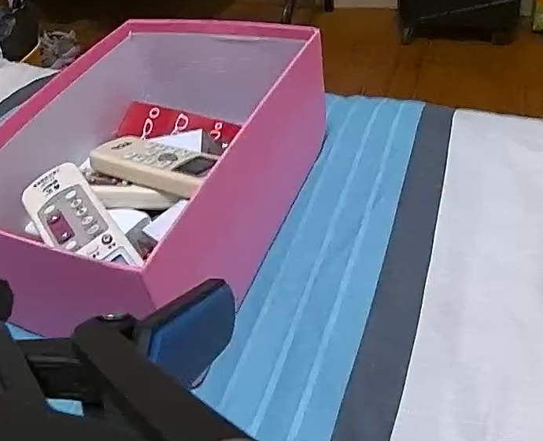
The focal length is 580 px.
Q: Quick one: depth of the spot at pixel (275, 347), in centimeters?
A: 36.3 centimeters.
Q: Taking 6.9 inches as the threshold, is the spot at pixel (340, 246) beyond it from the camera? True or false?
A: True.
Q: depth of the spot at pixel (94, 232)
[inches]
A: 15.5 inches.
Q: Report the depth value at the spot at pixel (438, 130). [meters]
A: 0.530 meters.
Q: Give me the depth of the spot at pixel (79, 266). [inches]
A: 11.5 inches.
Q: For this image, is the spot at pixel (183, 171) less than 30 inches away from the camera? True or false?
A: True.
